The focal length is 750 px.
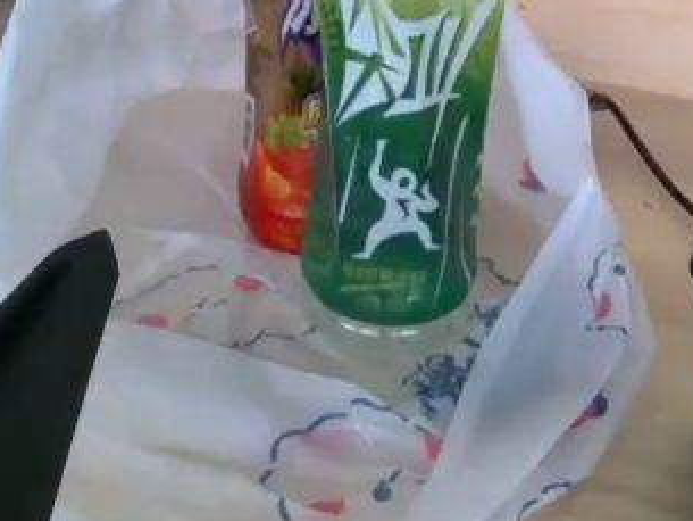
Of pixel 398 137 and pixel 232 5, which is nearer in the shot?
pixel 398 137

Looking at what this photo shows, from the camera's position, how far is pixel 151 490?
0.765ft

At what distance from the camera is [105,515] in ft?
0.715

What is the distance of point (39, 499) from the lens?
0.298ft

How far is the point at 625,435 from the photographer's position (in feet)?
0.901

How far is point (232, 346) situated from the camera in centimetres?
30.1

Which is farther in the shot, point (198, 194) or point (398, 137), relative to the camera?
point (198, 194)

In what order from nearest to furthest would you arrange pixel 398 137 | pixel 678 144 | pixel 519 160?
pixel 398 137, pixel 519 160, pixel 678 144

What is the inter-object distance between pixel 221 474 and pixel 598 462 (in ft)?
0.436

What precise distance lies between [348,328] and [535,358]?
0.258 ft

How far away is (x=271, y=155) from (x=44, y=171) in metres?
0.095

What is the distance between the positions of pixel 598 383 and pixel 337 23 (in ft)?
0.516

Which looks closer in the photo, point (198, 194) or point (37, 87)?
point (37, 87)

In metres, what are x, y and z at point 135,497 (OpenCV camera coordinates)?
(-0.065, 0.073, 0.228)

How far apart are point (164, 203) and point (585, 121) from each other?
20.5 cm

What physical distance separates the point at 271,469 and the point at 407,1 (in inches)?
6.08

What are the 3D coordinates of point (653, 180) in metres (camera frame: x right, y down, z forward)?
(0.180, -0.047, 0.436)

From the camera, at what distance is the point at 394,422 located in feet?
0.882

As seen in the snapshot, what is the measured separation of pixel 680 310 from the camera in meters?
0.335

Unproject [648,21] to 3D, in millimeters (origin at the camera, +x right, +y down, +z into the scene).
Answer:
(216, -171, 532)

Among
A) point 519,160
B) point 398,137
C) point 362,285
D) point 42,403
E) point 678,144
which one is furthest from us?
point 678,144

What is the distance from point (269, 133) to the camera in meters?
0.329

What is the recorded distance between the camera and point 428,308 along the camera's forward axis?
29.5 centimetres
